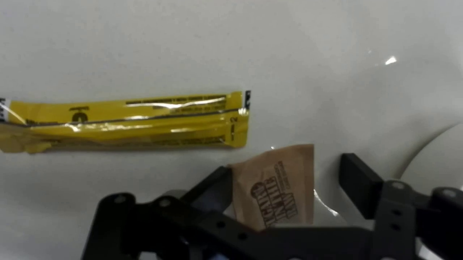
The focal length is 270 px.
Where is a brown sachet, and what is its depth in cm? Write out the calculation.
Position in the image: (274, 176)
Edges: (232, 193), (313, 183)
Size in the image = √((313 - 232)² + (193 - 183)²) = 82 px
Physical size ≈ 5.0 cm
Distance from the camera = focal length · physical size / size in the image = 270 · 5.0 / 82 = 16.5 cm
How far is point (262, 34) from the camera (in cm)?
12.2
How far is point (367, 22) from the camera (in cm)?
13.2
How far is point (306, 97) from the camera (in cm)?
14.0
